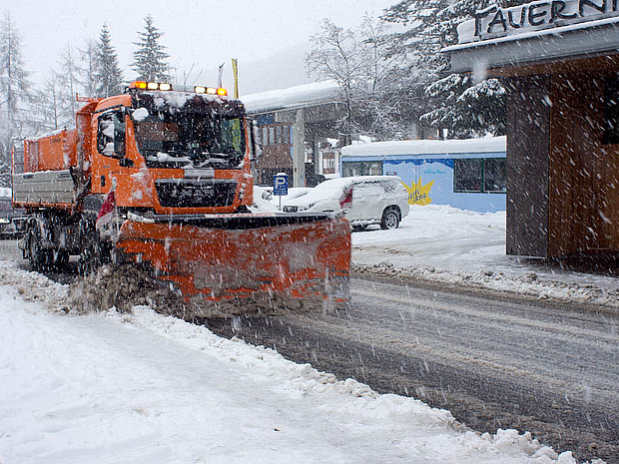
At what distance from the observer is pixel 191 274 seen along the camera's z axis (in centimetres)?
753

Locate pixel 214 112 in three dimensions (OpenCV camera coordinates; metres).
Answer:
(-1.43, -1.79, 9.36)

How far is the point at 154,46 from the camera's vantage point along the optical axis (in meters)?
54.4

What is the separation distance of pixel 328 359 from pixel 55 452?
272 cm

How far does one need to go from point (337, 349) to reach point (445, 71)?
3183cm

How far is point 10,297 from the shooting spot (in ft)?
29.2

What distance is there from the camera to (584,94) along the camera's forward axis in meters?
12.9

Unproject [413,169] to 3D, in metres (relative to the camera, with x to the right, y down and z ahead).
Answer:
(4.66, -2.81, 28.10)

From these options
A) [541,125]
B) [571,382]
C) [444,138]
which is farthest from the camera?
[444,138]

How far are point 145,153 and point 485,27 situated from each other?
260 inches

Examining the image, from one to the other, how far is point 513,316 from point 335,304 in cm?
226

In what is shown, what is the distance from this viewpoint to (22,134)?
5390cm

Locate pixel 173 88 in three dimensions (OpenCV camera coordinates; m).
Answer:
(-2.07, -2.18, 9.49)

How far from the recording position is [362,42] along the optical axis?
43965 millimetres

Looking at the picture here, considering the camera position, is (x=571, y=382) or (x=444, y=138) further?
(x=444, y=138)

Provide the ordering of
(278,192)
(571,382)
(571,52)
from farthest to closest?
(278,192), (571,52), (571,382)

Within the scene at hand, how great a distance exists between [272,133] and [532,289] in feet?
129

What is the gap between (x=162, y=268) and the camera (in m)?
7.44

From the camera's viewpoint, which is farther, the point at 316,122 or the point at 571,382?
the point at 316,122

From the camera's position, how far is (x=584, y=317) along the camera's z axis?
7816mm

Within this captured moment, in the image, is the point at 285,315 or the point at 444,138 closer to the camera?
the point at 285,315

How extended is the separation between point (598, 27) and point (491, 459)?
327 inches

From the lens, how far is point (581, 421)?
14.3 ft
